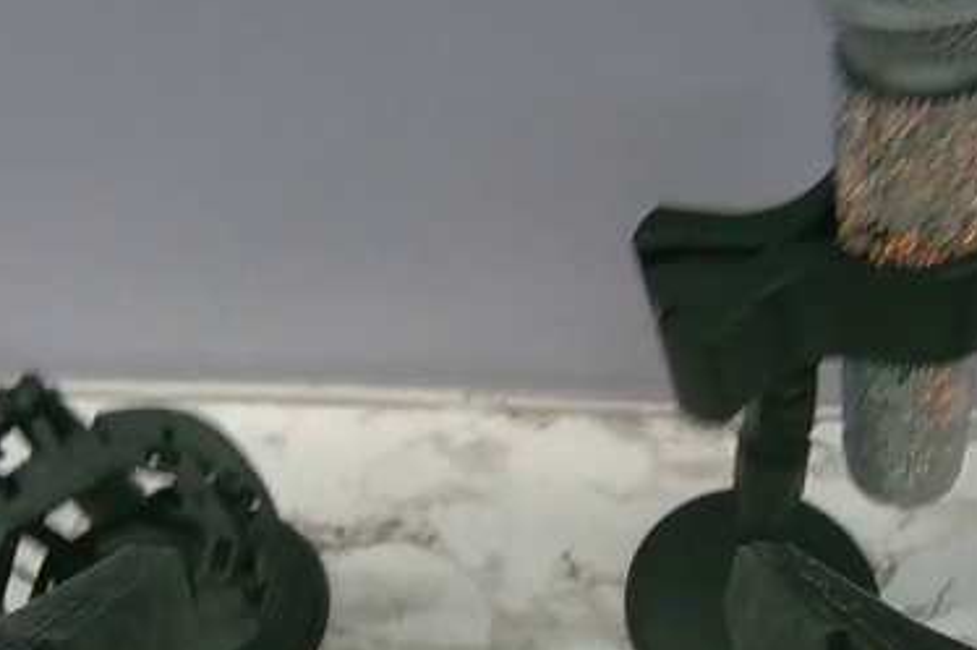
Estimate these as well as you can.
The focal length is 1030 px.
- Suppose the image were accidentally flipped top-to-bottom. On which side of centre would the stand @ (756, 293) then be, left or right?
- right
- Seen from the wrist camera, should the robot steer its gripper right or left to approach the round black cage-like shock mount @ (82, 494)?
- left
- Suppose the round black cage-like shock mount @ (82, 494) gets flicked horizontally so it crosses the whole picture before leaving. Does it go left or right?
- right
